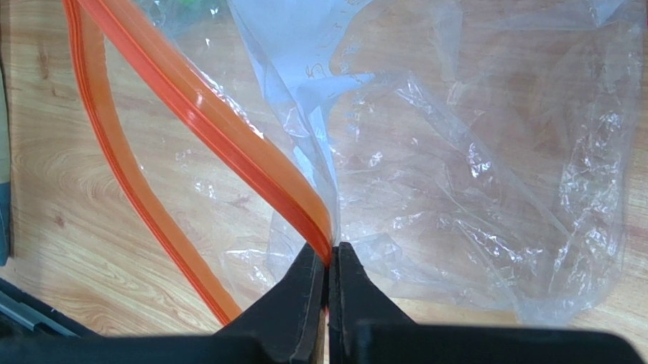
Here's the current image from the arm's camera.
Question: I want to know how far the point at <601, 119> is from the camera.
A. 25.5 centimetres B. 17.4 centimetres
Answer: A

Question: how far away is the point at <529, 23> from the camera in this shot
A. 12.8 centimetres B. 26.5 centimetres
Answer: B

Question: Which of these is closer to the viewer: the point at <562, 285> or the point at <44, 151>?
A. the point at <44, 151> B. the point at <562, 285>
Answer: B

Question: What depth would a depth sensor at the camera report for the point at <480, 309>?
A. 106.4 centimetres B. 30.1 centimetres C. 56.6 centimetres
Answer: B

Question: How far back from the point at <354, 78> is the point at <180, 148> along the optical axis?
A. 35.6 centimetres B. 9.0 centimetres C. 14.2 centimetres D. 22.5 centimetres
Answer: B

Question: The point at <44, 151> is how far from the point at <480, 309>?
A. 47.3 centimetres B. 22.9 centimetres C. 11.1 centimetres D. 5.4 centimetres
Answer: A

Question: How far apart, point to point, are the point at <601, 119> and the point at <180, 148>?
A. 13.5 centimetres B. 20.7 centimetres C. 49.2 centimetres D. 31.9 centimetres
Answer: D

